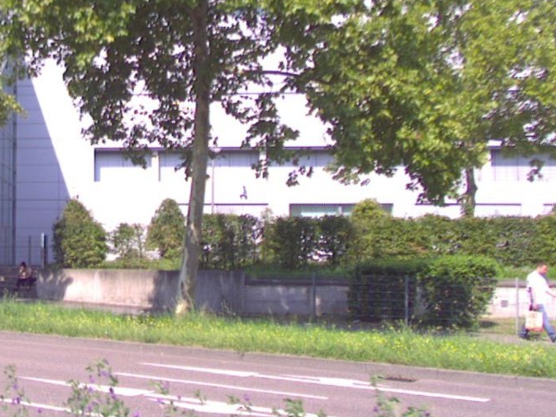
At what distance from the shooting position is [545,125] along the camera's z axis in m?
38.4

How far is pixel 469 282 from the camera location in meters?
23.1

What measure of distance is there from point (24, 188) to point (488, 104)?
46.2 metres

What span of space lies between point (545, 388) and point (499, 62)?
76.7ft

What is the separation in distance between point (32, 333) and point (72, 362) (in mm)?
4030

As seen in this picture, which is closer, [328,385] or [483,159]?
[328,385]

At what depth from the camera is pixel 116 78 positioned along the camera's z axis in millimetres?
20177

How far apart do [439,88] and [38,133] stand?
1796 inches

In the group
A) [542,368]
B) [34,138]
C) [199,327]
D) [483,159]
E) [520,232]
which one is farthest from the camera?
[34,138]

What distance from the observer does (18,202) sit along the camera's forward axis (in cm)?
5664

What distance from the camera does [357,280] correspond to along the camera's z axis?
24787 mm

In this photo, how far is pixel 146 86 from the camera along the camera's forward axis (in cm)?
2214

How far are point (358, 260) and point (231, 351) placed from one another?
48.4 ft

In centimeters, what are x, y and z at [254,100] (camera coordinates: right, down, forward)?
(-50, -204, 1684)

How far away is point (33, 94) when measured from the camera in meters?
57.3

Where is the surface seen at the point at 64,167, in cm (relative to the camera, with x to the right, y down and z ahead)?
(-1471, -283, 5733)

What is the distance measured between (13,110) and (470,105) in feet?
50.8

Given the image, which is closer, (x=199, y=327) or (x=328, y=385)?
(x=328, y=385)

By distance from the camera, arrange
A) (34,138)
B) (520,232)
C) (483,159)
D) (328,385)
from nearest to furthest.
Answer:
(328,385)
(483,159)
(520,232)
(34,138)

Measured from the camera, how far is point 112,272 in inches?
1121

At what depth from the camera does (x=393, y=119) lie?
1626cm

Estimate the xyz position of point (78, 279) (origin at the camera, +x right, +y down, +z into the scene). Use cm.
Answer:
(-693, 245, 2901)

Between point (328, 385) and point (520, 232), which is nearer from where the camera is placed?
point (328, 385)
